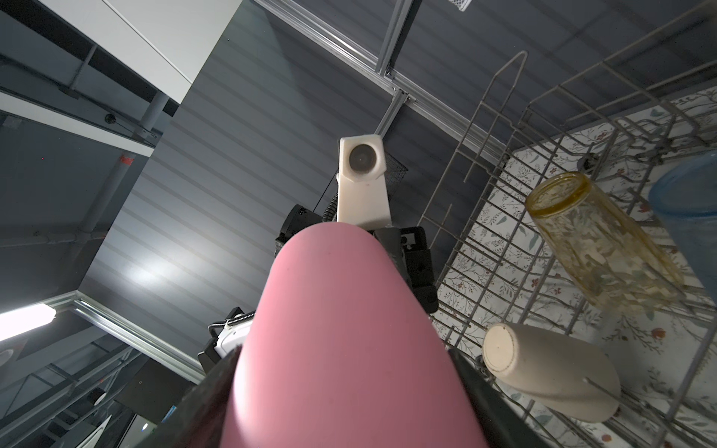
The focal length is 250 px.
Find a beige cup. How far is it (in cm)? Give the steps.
Position in the image: (541, 361)
Opposite edges: (539, 402), (565, 335)
Apparent span = sqrt((565 - 539)^2 + (402 - 335)^2) = 72 px
Real span: about 7.0 cm
Depth = focal length * real span / apparent span = 250 * 7.0 / 72 = 24.3 cm
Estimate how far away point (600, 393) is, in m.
0.241
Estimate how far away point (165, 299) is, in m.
0.755
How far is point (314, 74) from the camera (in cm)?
77.3
